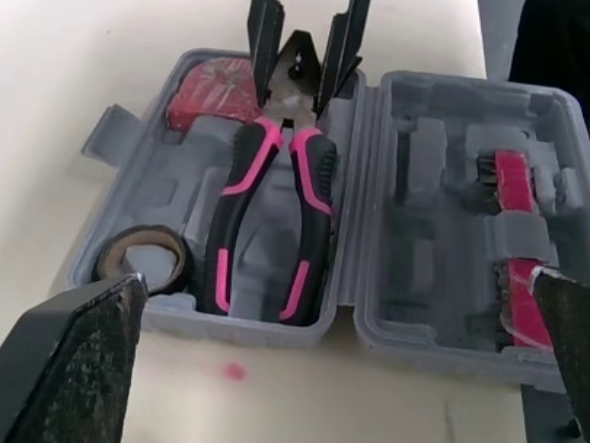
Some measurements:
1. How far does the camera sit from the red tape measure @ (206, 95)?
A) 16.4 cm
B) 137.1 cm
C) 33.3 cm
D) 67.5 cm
C
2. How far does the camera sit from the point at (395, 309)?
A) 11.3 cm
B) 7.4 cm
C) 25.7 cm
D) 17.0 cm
C
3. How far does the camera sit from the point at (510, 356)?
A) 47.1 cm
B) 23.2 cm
B
